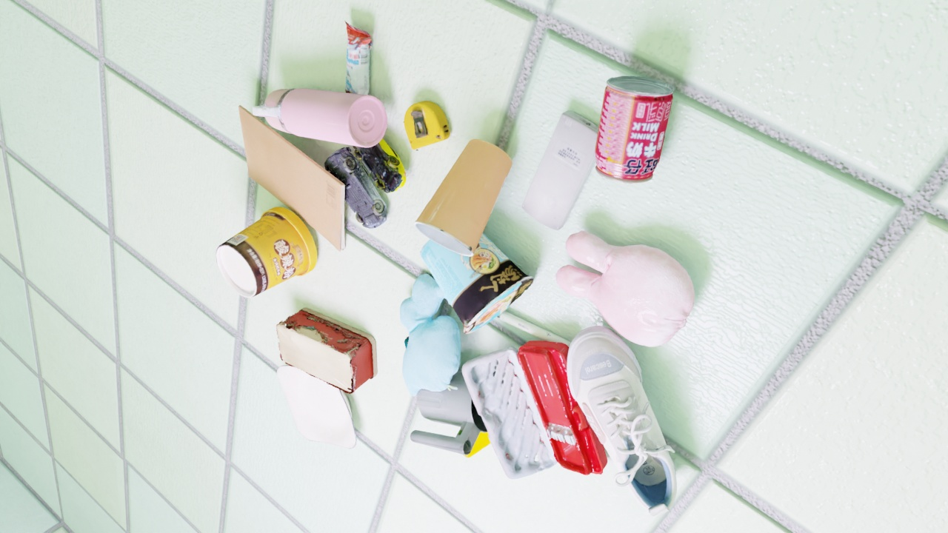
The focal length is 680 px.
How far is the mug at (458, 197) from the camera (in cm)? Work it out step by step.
Edges: (498, 147), (439, 244)
Real span ≈ 13.3 cm
Apparent span = sqrt((498 - 439)^2 + (244 - 147)^2) = 114 px
Distance = focal length * real span / apparent span = 680 * 13.3 / 114 = 79.3 cm
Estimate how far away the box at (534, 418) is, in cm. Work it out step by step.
Edges: (530, 341), (579, 473)
Real span ≈ 18.7 cm
Apparent span = sqrt((579 - 530)^2 + (473 - 341)^2) = 141 px
Distance = focal length * real span / apparent span = 680 * 18.7 / 141 = 90.2 cm
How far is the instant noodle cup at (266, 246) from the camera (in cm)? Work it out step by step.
Edges: (231, 283), (307, 226)
Real span ≈ 14.9 cm
Apparent span = sqrt((307 - 231)^2 + (283 - 226)^2) = 95 px
Distance = focal length * real span / apparent span = 680 * 14.9 / 95 = 106.7 cm
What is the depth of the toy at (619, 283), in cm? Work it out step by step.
Edges: (569, 236), (682, 327)
Real span ≈ 16.4 cm
Apparent span = sqrt((682 - 569)^2 + (327 - 236)^2) = 145 px
Distance = focal length * real span / apparent span = 680 * 16.4 / 145 = 76.9 cm
